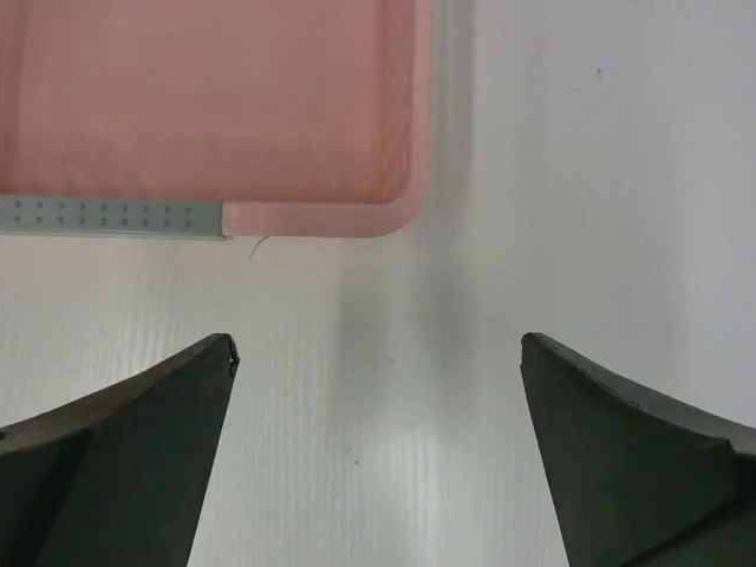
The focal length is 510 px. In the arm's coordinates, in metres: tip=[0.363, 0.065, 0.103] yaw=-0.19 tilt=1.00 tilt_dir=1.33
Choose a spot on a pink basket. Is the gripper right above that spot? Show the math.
Pink basket: pixel (200, 118)
Spot straight below the gripper: (359, 341)
Gap right in the picture: about -0.077 m
Gap up in the picture: about 0.105 m
Picture right, in the arm's axes = (cos(yaw), sin(yaw)) = (cos(-0.19), sin(-0.19)) = (0.982, -0.189)
Picture up, in the arm's axes = (-sin(yaw), cos(yaw)) = (0.189, 0.982)
Move = gap right * picture right + gap up * picture up = -0.077 * (0.982, -0.189) + 0.105 * (0.189, 0.982) = (-0.056, 0.118) m
New position = tip + move = (0.363, 0.065) + (-0.056, 0.118) = (0.307, 0.183) m
Length of the move = sqrt((-0.056)^2 + 0.118^2) = 0.131 m
Lined up (within 0.02 m)? 0.131 >= 0.02, so no
